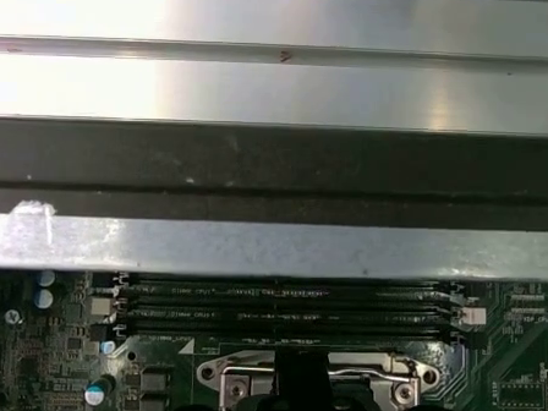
- Estimate the distance between the camera and the socket near column 262, row 383.
- About 19.9 centimeters
- Which of the spot at column 18, row 300 and the spot at column 188, row 51 is at the greater distance from the camera?
- The spot at column 188, row 51
- Is the spot at column 1, row 318 at less than 50 centimeters from the camera? Write 1 for yes and 0 for no.
- 1
- What depth does the camera see the spot at column 294, row 171 at?
- About 6.0 centimeters
- Can you see whether the spot at column 462, row 165 or the spot at column 509, row 97 is farther from the camera?
- The spot at column 509, row 97
- More than 47 centimeters between the camera and the spot at column 122, row 45? Write 1 for yes and 0 for no.
- 0
- Please give distance of the spot at column 1, row 318 from the socket near column 262, row 383.
- About 11.2 centimeters
